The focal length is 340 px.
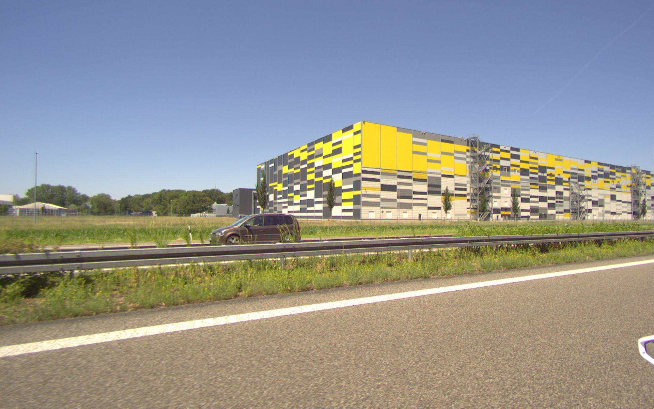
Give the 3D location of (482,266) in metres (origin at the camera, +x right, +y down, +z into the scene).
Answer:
(4.00, 1.48, 8.76)

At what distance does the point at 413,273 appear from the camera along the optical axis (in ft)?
25.2

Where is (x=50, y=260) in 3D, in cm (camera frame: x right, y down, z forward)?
(-469, 87, 564)

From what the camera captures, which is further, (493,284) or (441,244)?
(441,244)

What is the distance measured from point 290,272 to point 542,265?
6.96 metres

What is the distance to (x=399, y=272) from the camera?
24.7 feet

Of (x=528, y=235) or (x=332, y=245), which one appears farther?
(x=528, y=235)

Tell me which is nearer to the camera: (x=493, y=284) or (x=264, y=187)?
(x=493, y=284)

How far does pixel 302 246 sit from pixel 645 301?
6.47 meters

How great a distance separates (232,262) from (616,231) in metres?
17.9

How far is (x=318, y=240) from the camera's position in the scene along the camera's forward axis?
26.3ft

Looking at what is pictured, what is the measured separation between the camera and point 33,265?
548 cm

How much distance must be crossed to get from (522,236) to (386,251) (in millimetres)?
6016

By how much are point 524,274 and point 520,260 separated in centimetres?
206

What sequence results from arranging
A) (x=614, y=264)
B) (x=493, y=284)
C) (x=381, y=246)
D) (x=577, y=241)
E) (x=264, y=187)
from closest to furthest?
(x=493, y=284), (x=381, y=246), (x=614, y=264), (x=577, y=241), (x=264, y=187)

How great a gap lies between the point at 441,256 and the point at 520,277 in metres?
2.79

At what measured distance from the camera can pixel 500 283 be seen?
697cm

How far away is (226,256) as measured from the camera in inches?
276

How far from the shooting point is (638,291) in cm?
642

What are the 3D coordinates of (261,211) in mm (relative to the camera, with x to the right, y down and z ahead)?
(-12856, 903, 63613)

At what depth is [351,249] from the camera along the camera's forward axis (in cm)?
852

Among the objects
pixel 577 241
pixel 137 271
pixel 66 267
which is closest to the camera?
pixel 66 267

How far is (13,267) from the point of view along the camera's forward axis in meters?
5.36
